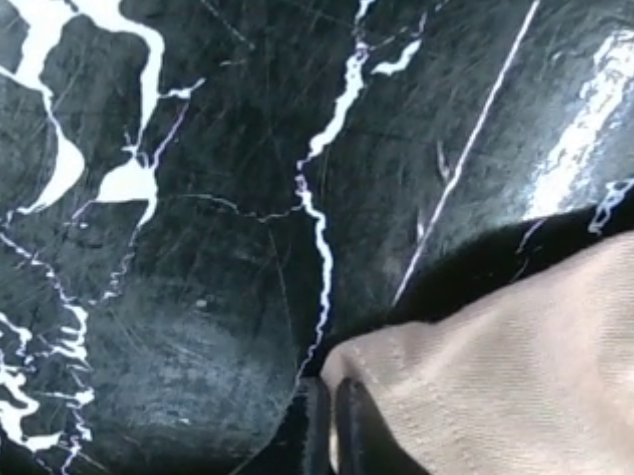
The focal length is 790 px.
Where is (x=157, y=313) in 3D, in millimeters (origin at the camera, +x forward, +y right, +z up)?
(139, -28, -14)

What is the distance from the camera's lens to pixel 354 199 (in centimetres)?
13.1

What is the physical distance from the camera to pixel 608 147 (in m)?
0.128

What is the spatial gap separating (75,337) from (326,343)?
45 millimetres

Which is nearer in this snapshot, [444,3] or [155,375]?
[444,3]

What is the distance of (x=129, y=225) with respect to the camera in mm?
131

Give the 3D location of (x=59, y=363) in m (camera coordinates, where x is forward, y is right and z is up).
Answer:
(0.144, -0.047, -0.023)

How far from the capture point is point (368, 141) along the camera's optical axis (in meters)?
0.126

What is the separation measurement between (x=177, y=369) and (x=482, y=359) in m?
0.056

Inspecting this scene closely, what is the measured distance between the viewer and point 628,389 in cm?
13.5

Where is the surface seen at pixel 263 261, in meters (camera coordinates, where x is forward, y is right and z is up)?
(0.135, -0.009, -0.004)

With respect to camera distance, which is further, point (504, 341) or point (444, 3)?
point (504, 341)

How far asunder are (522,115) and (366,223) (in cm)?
3.1

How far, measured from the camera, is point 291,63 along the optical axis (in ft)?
0.390

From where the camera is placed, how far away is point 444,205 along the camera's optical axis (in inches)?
5.19

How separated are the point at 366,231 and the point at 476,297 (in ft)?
0.082

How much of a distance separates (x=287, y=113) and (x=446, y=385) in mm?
56

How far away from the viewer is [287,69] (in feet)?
0.391

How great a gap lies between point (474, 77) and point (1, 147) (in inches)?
2.89

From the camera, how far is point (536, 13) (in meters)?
0.117
